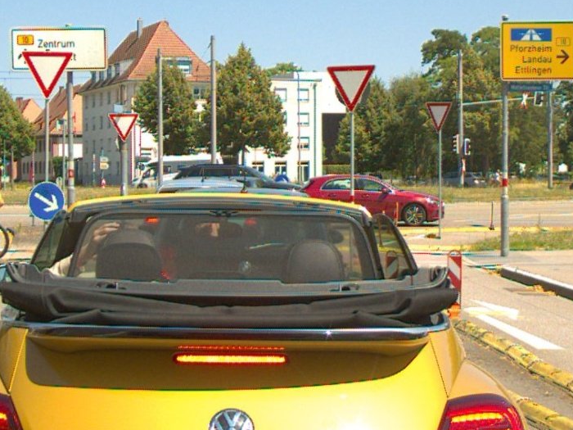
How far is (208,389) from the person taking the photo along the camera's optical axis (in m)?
3.44

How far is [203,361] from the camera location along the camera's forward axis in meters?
3.49

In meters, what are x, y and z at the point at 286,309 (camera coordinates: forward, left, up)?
(3.66, 0.00, -0.25)

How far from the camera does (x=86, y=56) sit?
82.9 feet

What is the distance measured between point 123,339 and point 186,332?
17 centimetres

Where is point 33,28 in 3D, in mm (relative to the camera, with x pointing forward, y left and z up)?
(25118, 4853, 3411)

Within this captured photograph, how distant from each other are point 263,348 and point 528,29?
23276mm

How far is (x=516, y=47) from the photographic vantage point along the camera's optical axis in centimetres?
2588

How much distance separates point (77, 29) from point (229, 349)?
22.4 metres

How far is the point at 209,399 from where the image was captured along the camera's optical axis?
3.35 meters

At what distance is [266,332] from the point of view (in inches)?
138

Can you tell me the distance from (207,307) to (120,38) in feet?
72.3

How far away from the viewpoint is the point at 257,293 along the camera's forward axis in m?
3.77

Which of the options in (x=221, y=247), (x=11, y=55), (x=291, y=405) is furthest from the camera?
(x=11, y=55)

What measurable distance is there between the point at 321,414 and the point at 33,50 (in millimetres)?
22517

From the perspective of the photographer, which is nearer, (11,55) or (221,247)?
(221,247)

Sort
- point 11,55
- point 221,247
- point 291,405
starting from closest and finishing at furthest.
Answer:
point 291,405 → point 221,247 → point 11,55

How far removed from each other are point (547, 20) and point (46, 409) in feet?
77.3

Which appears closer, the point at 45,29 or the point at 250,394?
the point at 250,394

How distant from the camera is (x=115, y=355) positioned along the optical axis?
11.4 ft

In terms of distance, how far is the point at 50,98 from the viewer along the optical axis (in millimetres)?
21197

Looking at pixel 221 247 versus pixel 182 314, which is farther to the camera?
pixel 221 247

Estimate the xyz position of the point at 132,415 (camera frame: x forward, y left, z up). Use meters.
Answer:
(3.31, 0.39, -0.48)
